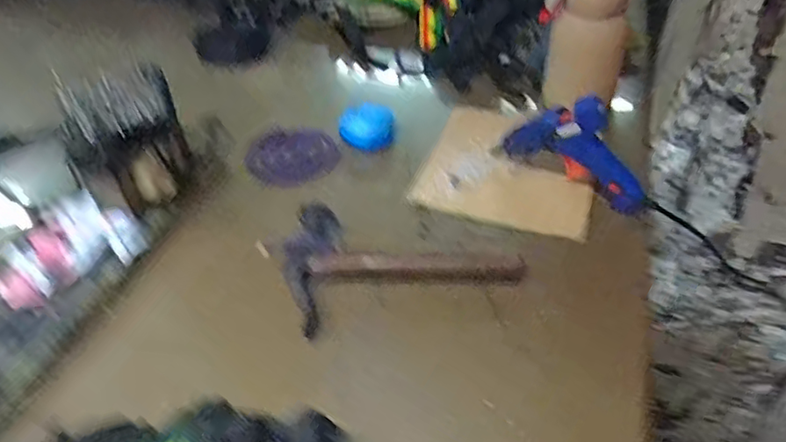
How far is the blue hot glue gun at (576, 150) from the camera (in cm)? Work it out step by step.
Edge pixels: (507, 134), (647, 206)
Physical size ≈ 13.3 cm
Size in the image = √((647 − 507)² + (206 − 134)²) = 157 px
Focal length ≈ 600 px
Distance = focal length × physical size / size in the image = 600 × 13.3 / 157 = 50.8 cm
